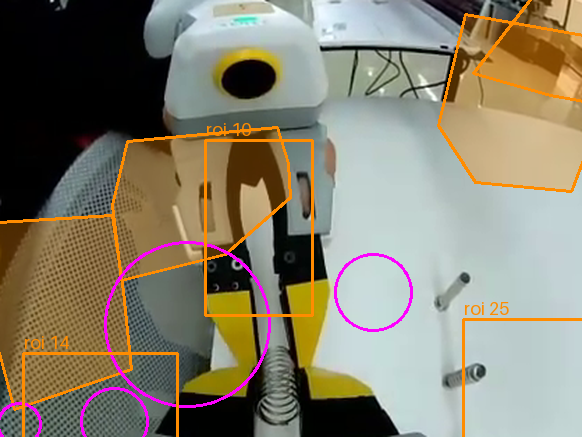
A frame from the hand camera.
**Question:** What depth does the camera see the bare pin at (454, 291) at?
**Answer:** 9.0 inches

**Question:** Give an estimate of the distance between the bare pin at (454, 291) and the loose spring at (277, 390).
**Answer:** 7.8 inches

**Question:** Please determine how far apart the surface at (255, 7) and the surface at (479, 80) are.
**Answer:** 123.0 inches

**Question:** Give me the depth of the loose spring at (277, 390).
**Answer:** 4.0 inches

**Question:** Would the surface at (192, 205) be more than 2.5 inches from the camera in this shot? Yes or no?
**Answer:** yes

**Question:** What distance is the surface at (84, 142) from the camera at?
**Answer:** 7.9 inches

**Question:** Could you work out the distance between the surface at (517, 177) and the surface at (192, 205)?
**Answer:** 18.7 inches

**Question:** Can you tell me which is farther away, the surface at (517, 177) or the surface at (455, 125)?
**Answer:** the surface at (455, 125)

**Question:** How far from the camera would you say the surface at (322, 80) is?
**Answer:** 4.8 inches

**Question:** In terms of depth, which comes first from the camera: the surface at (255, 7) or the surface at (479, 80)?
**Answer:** the surface at (255, 7)

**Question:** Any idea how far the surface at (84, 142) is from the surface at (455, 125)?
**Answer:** 21.2 inches

